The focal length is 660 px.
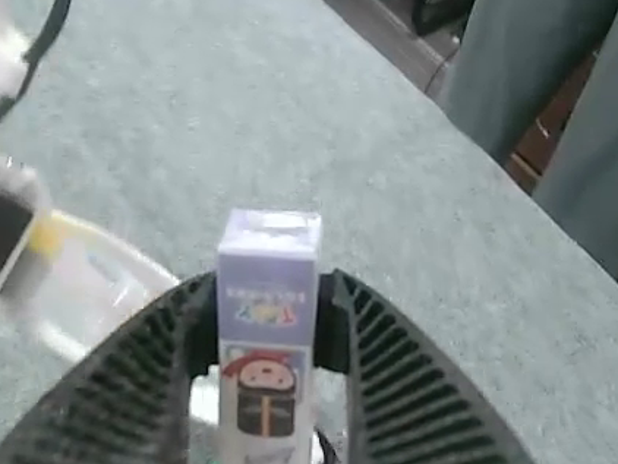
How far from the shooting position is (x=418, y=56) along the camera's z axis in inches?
61.34

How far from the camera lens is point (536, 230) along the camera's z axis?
0.54 meters

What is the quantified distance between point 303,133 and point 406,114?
0.10 metres

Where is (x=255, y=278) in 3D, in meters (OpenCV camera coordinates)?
(-0.009, 0.008, 0.119)

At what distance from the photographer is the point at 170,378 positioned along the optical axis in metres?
0.10

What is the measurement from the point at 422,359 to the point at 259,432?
43 mm

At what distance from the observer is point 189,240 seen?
467 millimetres

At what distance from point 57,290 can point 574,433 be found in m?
0.35

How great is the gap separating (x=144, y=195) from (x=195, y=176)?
0.137 ft

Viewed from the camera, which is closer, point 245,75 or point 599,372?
point 599,372

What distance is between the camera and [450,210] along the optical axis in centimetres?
53.3

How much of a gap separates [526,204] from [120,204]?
0.32m

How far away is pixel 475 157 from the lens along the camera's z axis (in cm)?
57.2

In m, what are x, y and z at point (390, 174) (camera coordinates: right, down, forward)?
(0.066, -0.047, 0.540)

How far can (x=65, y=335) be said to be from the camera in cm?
23.8

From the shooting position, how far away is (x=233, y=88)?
0.56 m

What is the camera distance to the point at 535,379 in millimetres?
463

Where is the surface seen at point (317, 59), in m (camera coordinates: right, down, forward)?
(0.007, -0.158, 0.601)

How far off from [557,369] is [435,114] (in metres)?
0.24

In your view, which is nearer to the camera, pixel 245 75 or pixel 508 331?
pixel 508 331
